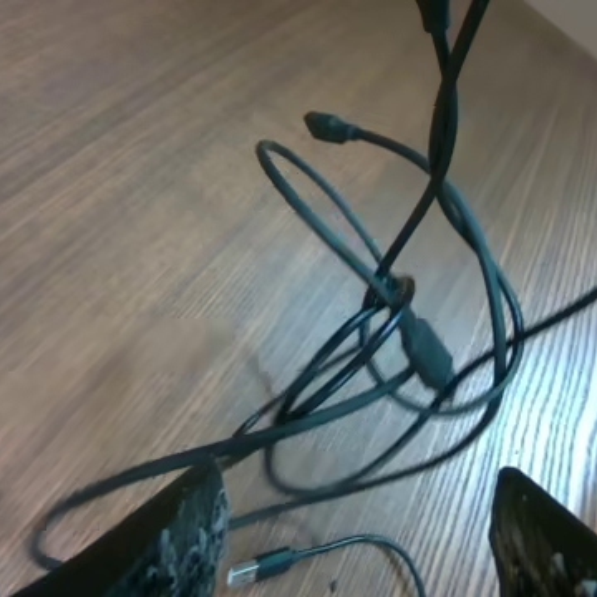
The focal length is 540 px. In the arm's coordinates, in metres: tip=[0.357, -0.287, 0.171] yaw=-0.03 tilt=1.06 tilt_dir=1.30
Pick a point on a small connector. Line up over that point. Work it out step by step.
Small connector: at (274, 563)
Where the gripper would land: (199, 573)
Offset right in the image: about 0.035 m
Offset up in the image: about 0.006 m
Image right, in the arm's axes = (cos(yaw), sin(yaw)) = (cos(-0.03), sin(-0.03)) = (1.000, -0.030)
Image up, in the arm's axes = (-sin(yaw), cos(yaw)) = (0.030, 1.000)
Move = offset right * image right + offset up * image up = 0.035 * (1.000, -0.030) + 0.006 * (0.030, 1.000) = (0.035, 0.005) m
New position = tip + move = (0.357, -0.287) + (0.035, 0.005) = (0.392, -0.282) m
Length of the move = sqrt(0.035^2 + 0.005^2) = 0.035 m
Lined up already (within 0.02 m)? 0.035 >= 0.02, so no
